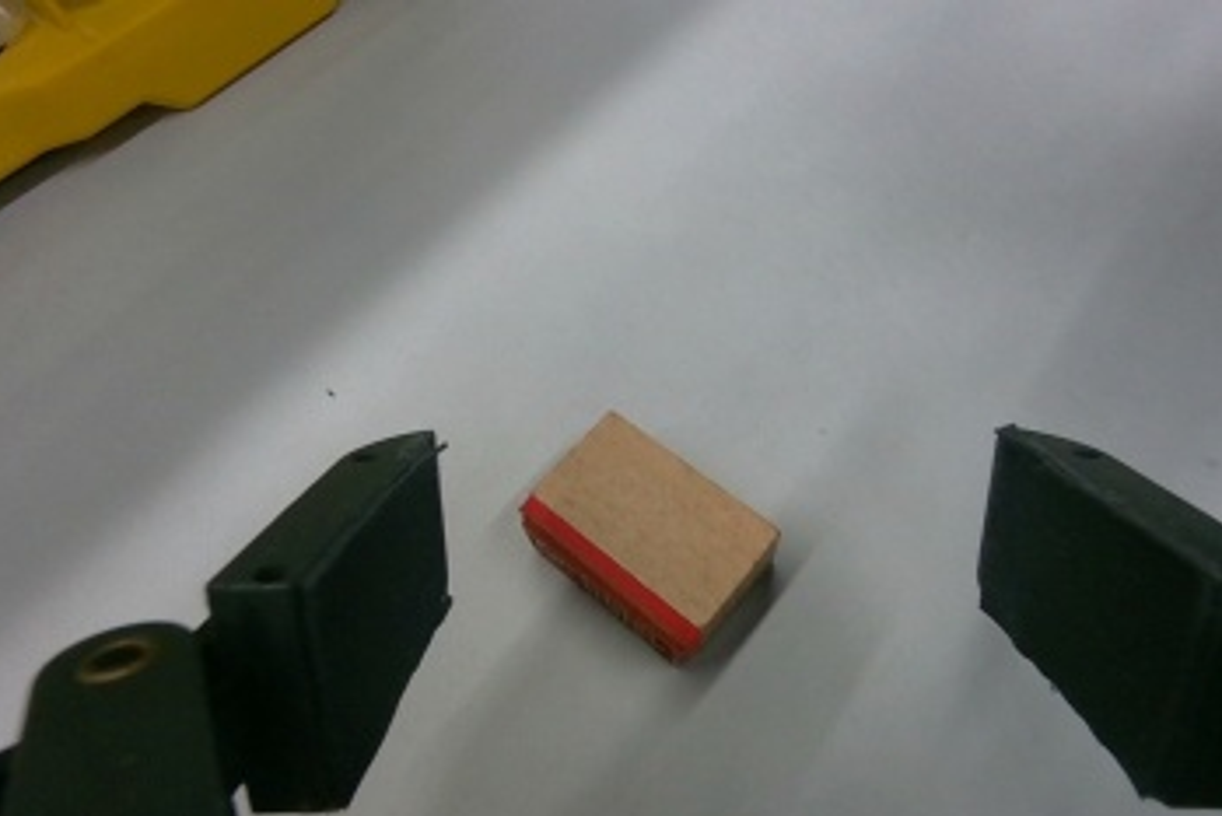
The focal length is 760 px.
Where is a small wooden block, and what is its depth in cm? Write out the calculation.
Location: (653, 534)
Endpoints: (559, 460), (736, 604)
Span in the image = √((736 − 559)² + (604 − 460)²) = 228 px
Physical span ≈ 3.7 cm
Depth = focal length × physical span / span in the image = 760 × 3.7 / 228 = 12.3 cm
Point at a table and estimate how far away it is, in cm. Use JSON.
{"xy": [964, 225], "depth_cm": 16.7}
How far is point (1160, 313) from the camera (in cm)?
15.4
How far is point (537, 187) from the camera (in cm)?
17.7
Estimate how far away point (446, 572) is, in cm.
9.6
